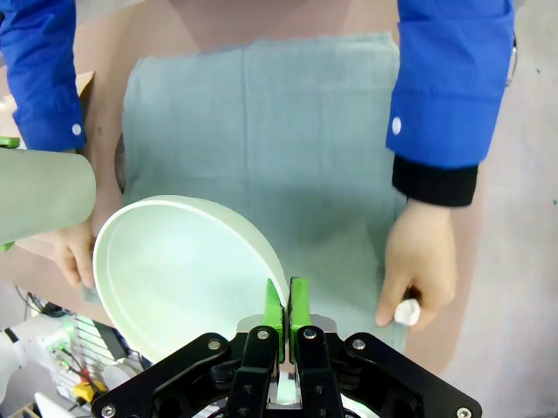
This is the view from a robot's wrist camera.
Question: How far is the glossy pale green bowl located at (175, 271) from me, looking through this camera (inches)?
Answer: 6.5 in from the camera.

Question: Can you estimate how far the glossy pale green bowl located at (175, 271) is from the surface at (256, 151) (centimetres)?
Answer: Around 26.8 cm.

